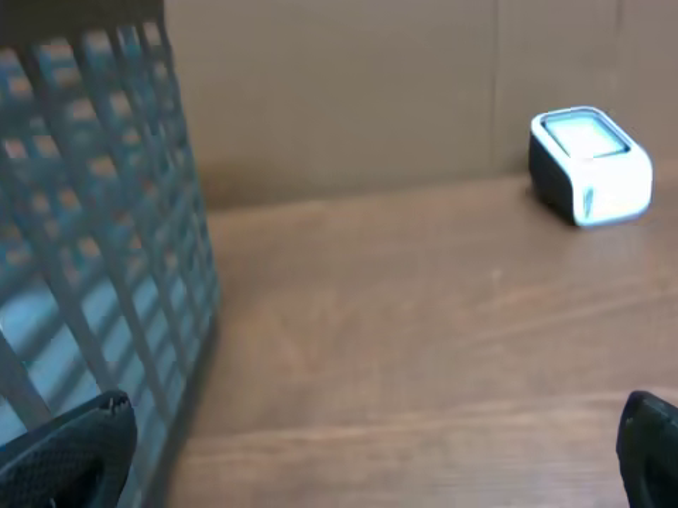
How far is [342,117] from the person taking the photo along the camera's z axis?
1.954ft

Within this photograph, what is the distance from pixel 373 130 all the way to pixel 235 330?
1.079 feet

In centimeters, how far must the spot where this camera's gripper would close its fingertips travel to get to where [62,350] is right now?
14.0

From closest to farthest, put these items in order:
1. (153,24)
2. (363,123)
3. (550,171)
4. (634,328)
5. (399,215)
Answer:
(153,24) < (634,328) < (550,171) < (399,215) < (363,123)

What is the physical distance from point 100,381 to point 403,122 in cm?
48.7

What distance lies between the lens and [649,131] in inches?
22.66

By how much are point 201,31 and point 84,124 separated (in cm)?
42.1

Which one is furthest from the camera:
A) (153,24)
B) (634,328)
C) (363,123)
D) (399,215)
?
(363,123)

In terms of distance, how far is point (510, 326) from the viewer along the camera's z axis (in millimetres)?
354

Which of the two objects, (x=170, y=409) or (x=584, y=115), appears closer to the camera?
(x=170, y=409)

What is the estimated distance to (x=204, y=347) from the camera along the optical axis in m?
0.35

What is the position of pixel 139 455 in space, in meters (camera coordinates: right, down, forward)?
(-0.039, 0.040, 0.093)

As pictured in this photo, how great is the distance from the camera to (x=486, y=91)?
1.860 ft

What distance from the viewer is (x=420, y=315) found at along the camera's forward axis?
38.5cm

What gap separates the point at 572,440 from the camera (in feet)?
0.85

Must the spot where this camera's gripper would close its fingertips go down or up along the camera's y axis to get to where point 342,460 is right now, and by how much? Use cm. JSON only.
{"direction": "down", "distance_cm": 9.2}

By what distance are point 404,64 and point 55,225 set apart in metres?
0.48

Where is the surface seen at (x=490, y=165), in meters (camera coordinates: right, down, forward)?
(0.207, -0.120, 0.611)

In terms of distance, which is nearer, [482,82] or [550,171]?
[550,171]

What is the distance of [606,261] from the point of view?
0.41 meters

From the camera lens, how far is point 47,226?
174mm

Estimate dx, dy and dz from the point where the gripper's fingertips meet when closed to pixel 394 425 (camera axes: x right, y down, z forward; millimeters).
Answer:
(31, 77, 198)

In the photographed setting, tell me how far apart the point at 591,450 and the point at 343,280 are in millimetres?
260

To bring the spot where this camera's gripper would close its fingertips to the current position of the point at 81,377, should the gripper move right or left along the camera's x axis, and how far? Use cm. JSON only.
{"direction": "left", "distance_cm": 10.9}

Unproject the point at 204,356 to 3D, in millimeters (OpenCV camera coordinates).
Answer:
(-99, 76, 348)

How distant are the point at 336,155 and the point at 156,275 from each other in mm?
394

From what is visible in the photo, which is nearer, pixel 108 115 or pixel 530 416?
pixel 108 115
